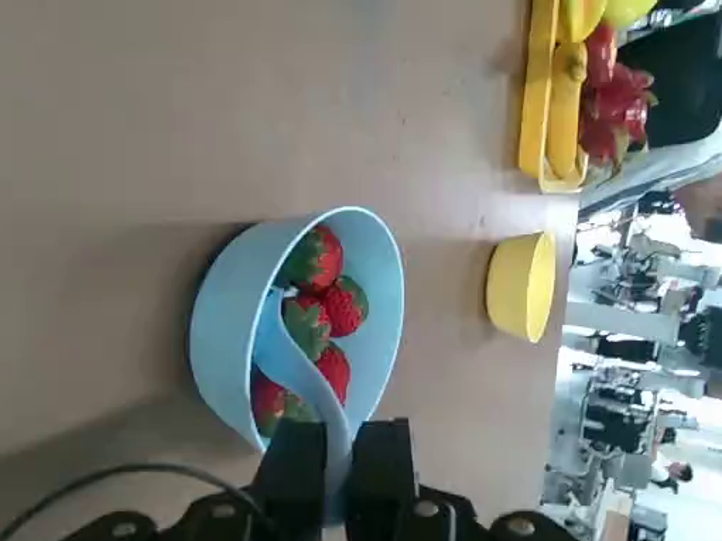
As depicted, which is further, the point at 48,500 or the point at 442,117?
the point at 442,117

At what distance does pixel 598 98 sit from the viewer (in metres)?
0.645

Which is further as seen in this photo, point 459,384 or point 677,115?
point 677,115

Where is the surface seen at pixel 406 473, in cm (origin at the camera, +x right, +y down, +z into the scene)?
(1.0, 4.4, 11.8)

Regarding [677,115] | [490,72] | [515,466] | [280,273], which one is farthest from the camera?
[677,115]

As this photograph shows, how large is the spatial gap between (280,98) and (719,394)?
248.8 centimetres

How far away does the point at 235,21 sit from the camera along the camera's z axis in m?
0.234

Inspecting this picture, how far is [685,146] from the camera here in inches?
42.69

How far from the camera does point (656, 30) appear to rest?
118.3 centimetres

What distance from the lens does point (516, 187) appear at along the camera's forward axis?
0.605m

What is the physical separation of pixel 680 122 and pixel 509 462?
784 millimetres

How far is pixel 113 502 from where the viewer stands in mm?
213

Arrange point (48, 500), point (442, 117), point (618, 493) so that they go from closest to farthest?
point (48, 500) → point (442, 117) → point (618, 493)

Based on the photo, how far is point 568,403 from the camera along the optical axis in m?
5.366

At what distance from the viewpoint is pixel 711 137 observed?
1.068m

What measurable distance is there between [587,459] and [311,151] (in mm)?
5633

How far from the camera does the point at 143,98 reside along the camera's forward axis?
20.2 centimetres

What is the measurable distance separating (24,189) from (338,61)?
181 mm

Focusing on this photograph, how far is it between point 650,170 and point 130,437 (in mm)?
1178

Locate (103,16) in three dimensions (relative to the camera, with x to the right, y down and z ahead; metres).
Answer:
(-0.086, -0.085, 0.185)

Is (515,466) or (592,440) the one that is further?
(592,440)

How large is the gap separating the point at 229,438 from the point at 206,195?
4.57 inches

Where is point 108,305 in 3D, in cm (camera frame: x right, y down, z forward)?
(-9.2, 1.3, 20.0)
